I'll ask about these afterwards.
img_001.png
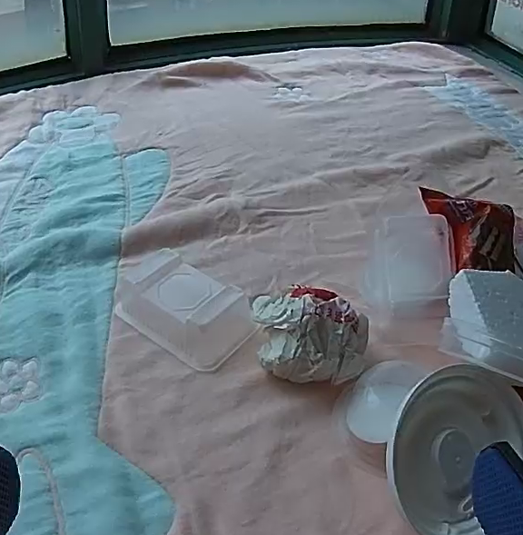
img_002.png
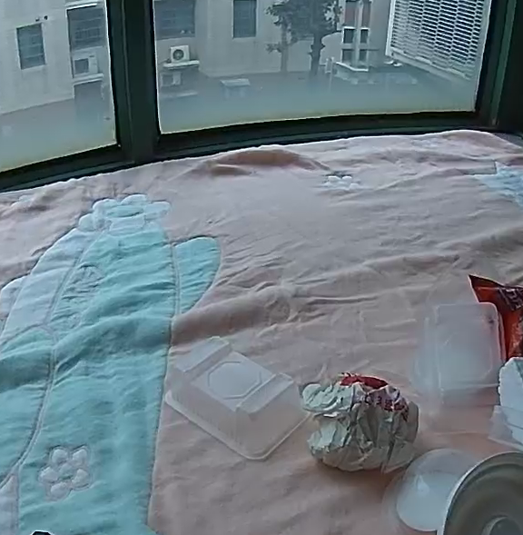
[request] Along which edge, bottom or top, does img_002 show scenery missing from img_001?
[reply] top
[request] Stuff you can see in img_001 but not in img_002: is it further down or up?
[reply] down
